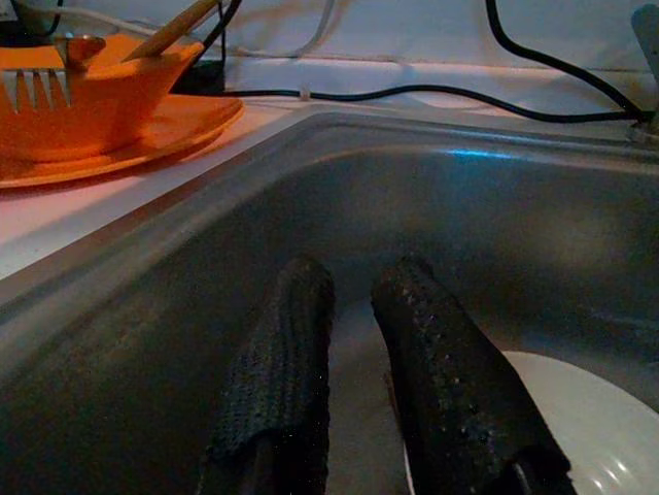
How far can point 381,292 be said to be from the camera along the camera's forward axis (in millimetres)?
90

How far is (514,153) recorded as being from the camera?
0.923 ft

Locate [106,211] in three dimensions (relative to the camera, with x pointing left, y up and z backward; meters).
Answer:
(0.111, 0.015, -0.208)

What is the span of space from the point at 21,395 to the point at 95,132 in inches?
6.80

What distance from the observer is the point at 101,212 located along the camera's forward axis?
20.7cm

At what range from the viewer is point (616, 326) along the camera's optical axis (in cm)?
30.0

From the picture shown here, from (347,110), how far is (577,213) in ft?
0.653

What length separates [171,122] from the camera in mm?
311

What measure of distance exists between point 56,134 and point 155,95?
6.1 centimetres

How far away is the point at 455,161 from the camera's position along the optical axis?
29.2 centimetres

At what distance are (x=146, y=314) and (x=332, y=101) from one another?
0.287 metres

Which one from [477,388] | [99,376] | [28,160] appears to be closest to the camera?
[477,388]

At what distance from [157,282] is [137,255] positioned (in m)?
0.014

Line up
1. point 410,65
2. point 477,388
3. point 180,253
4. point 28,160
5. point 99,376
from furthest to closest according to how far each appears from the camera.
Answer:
point 410,65 > point 28,160 > point 180,253 > point 99,376 > point 477,388

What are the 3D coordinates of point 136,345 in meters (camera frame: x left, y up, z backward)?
(0.077, -0.042, -0.168)

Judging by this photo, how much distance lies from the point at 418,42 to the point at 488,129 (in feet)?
0.366

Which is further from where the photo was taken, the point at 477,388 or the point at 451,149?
the point at 451,149

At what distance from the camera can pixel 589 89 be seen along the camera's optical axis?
308 millimetres

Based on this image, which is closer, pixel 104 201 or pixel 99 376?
pixel 99 376

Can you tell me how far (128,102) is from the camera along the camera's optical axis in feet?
0.792

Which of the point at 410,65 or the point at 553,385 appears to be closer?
the point at 553,385

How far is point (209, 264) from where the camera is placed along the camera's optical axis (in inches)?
8.22

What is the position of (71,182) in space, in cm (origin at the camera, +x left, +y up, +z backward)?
(15.0, 3.5, -24.3)
